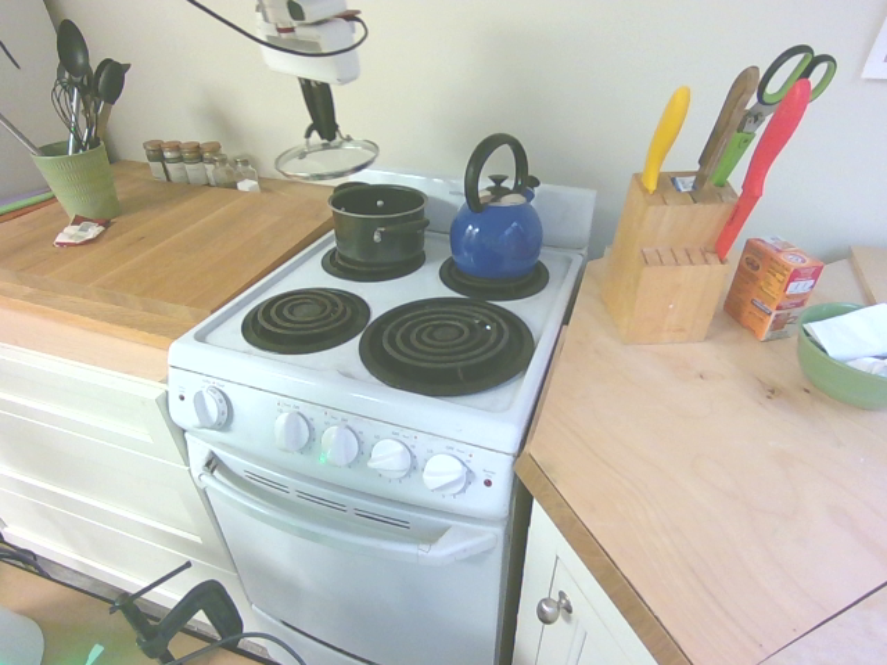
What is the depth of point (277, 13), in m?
0.70
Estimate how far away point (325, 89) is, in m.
0.79
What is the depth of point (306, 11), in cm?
67.3
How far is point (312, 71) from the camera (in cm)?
75.7
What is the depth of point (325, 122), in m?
0.82
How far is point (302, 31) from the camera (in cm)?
70.5
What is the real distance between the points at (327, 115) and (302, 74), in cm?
6.6
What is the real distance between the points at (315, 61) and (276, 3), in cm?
7.9
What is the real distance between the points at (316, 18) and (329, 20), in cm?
2.1
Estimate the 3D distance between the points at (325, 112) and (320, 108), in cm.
1.0
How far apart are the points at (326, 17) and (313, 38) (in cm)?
3.5
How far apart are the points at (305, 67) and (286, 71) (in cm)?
6.1
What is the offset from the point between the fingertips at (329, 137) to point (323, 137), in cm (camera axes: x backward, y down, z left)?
0.7, 0.2, 0.7
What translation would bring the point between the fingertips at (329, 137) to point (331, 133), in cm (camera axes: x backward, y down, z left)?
1.1, -0.2, -0.7
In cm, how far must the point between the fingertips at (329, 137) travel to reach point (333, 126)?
2.2
